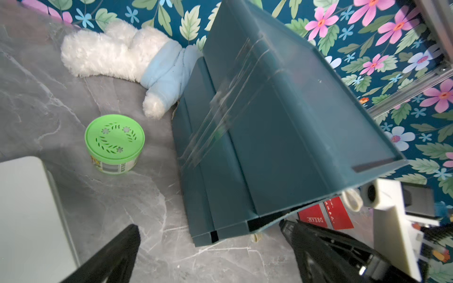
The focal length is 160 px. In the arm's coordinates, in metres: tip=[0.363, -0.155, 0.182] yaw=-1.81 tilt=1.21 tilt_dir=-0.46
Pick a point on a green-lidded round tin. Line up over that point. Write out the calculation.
Green-lidded round tin: pixel (114, 133)
Going straight down, the gripper lands at: (157, 258)
Error right in the image ≈ -0.098 m
Error up in the image ≈ 0.122 m
Image right, in the arm's axes = (cos(yaw), sin(yaw)) = (cos(-1.81), sin(-1.81)) = (-0.237, -0.972)
Image up, in the arm's axes = (-sin(yaw), cos(yaw)) = (0.972, -0.237)
Move = error right × image right + error up × image up = -0.098 × (-0.237, -0.972) + 0.122 × (0.972, -0.237) = (0.142, 0.066) m
Target = tip + move = (0.363, -0.155) + (0.142, 0.066) = (0.505, -0.089) m
Length of the move = √(0.142² + 0.066²) = 0.157 m
Lined up before the move (within 0.02 m)? 0.157 ≥ 0.02, so no
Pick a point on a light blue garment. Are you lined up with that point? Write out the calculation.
Light blue garment: pixel (165, 77)
Going straight down, the gripper lands at: (157, 258)
Error right in the image ≈ -0.061 m, ignoring height (the point only appears right of the landing spot because of the viewpoint)
Error up in the image ≈ 0.240 m
Image right, in the arm's axes = (cos(yaw), sin(yaw)) = (cos(-1.81), sin(-1.81)) = (-0.237, -0.972)
Image up, in the arm's axes = (-sin(yaw), cos(yaw)) = (0.972, -0.237)
Move = error right × image right + error up × image up = -0.061 × (-0.237, -0.972) + 0.240 × (0.972, -0.237) = (0.248, 0.002) m
Target = tip + move = (0.363, -0.155) + (0.248, 0.002) = (0.611, -0.153) m
Length of the move = √(0.248² + 0.002²) = 0.248 m
Lined up (within 0.02 m)? 0.248 ≥ 0.02, so no
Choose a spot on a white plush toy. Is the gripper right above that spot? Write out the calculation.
White plush toy: pixel (128, 53)
Going straight down, the gripper lands at: (157, 258)
Error right in the image ≈ -0.131 m
Error up in the image ≈ 0.270 m
Image right, in the arm's axes = (cos(yaw), sin(yaw)) = (cos(-1.81), sin(-1.81)) = (-0.237, -0.972)
Image up, in the arm's axes = (-sin(yaw), cos(yaw)) = (0.972, -0.237)
Move = error right × image right + error up × image up = -0.131 × (-0.237, -0.972) + 0.270 × (0.972, -0.237) = (0.293, 0.063) m
Target = tip + move = (0.363, -0.155) + (0.293, 0.063) = (0.656, -0.092) m
Length of the move = √(0.293² + 0.063²) = 0.300 m
Lined up (within 0.02 m)? 0.300 ≥ 0.02, so no
